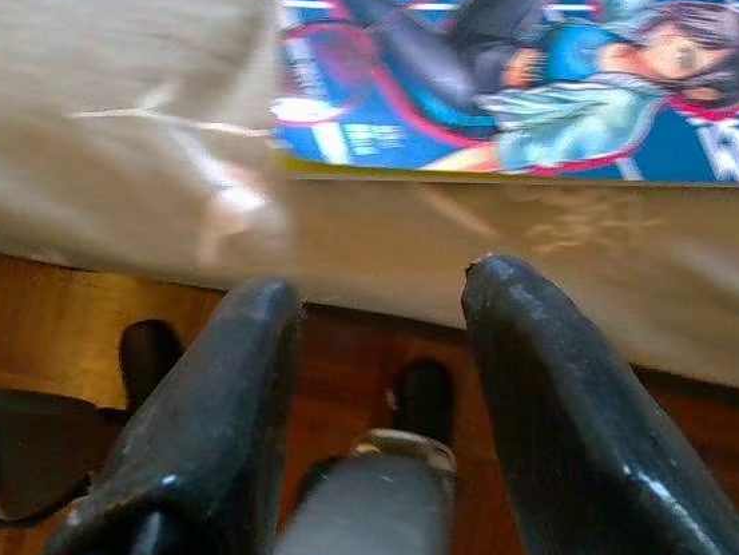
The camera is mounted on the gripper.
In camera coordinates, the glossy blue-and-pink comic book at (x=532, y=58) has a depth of 21.4 cm.
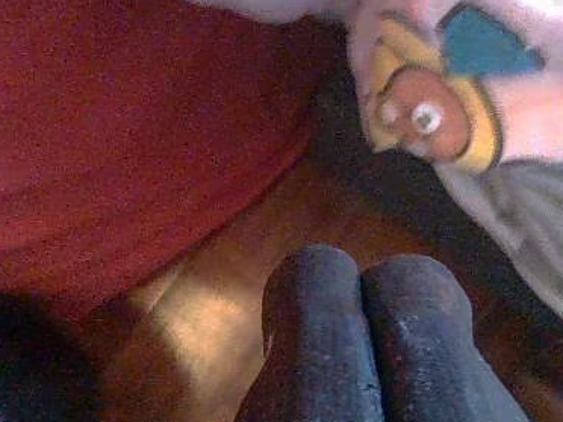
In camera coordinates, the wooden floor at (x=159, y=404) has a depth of 66.2 cm.
